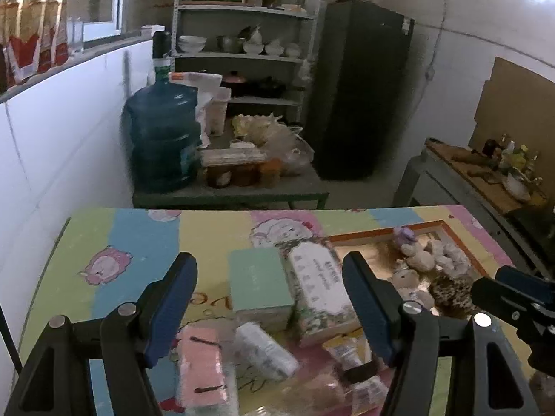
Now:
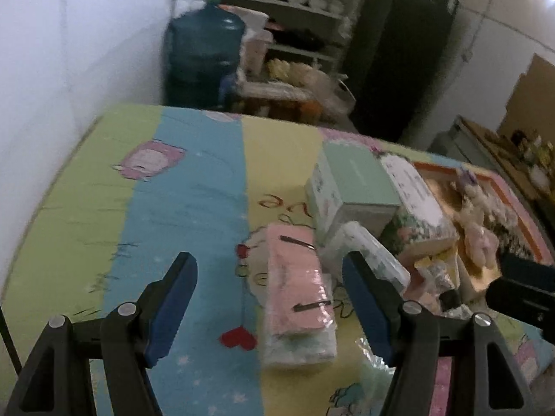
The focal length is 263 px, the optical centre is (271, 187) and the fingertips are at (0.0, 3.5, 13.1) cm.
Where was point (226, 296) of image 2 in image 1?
[163, 375]
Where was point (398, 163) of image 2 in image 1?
[309, 251]
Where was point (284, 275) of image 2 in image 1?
[191, 367]
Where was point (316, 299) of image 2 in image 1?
[216, 384]
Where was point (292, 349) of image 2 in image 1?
out of view
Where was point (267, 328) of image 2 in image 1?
[182, 401]
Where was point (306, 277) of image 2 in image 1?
[208, 368]
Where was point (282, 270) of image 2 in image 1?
[190, 363]
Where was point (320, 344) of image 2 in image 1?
[224, 413]
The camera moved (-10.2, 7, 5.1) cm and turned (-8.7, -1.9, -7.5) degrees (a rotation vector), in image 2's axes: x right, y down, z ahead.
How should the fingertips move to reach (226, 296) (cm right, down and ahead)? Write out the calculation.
Same point in image 1: (163, 375)
Lens distortion: too large to triangulate
Estimated depth ≈ 20.1 cm
Right of the camera ≈ -3.7 cm
Down from the camera ≈ 8.9 cm
Offset = (right, down, depth) − fingertips = (-3.7, 8.9, 20.1) − (0.0, 3.5, 13.1) = (-3.7, 5.4, 7.0) cm
Between the fingers? no
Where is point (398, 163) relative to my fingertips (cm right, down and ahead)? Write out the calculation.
Same point in image 1: (309, 251)
Lens distortion: too large to triangulate
Estimated depth ≈ 29.4 cm
Right of the camera ≈ 15.6 cm
Down from the camera ≈ -3.1 cm
Offset = (right, down, depth) − fingertips = (15.6, -3.1, 29.4) − (0.0, 3.5, 13.1) = (15.6, -6.6, 16.3) cm
Between the fingers? no
